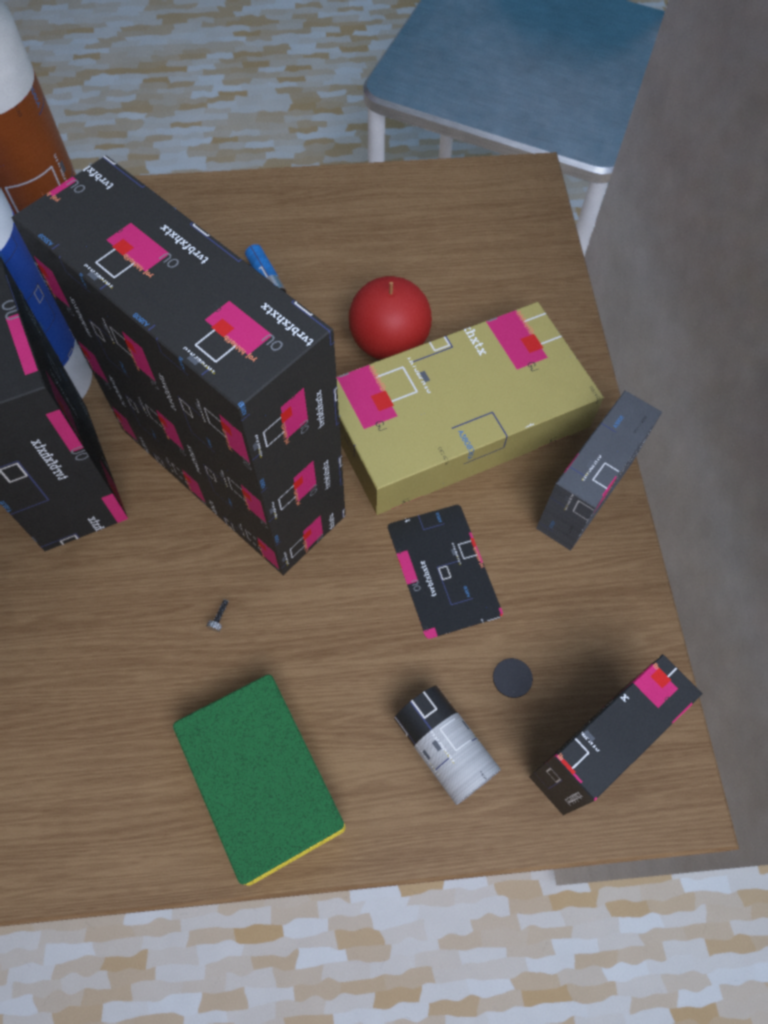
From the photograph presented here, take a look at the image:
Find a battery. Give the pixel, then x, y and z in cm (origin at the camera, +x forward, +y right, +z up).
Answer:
[263, 265], at (64.2, -9.5, 19.4)

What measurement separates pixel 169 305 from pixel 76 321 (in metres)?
0.107

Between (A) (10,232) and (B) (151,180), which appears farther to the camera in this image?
(B) (151,180)

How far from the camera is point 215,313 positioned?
382 mm

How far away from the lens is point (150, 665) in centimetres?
51.7

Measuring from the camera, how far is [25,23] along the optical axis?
2.070m

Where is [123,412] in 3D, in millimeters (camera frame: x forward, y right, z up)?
(545, -174, 67)

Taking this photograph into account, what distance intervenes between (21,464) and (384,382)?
239mm

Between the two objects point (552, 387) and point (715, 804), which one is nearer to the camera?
point (715, 804)

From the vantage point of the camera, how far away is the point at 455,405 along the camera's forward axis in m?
0.557

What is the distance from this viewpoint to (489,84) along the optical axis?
4.299ft

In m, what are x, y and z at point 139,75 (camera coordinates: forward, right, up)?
(1.991, -0.597, 1.067)

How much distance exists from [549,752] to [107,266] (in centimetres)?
36.9

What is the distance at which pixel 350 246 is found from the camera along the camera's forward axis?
67.1 cm

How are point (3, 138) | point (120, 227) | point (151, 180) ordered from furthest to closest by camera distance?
1. point (151, 180)
2. point (3, 138)
3. point (120, 227)

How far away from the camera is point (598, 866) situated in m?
0.990

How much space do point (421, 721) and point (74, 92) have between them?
2.021 metres

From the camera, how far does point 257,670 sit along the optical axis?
0.516 meters
